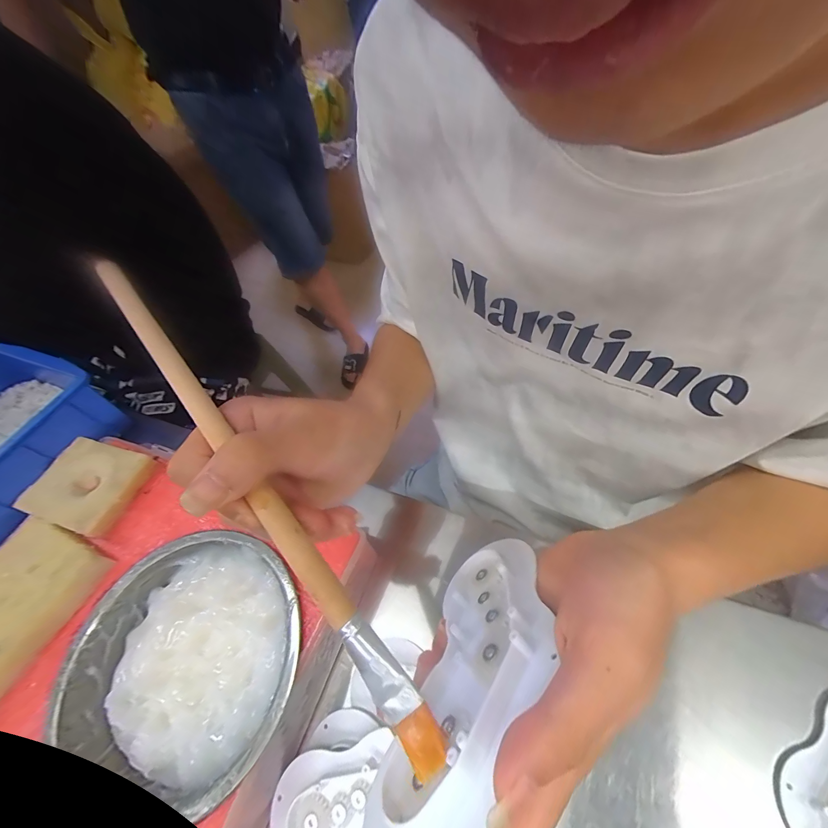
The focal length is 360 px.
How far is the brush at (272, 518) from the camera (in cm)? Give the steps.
Opposite edges: (114, 265), (439, 774)
Real span across the view ≈ 27.5 cm
Apparent span = √((439 − 114)² + (774 − 265)²) = 604 px
Depth = focal length × real span / apparent span = 360 × 27.5 / 604 = 16.4 cm
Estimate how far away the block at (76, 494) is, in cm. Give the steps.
Opposite edges: (14, 506), (155, 460)
Real span across the view ≈ 13.3 cm
Apparent span = √((155 − 14)² + (506 − 460)²) = 148 px
Depth = focal length × real span / apparent span = 360 × 13.3 / 148 = 32.4 cm
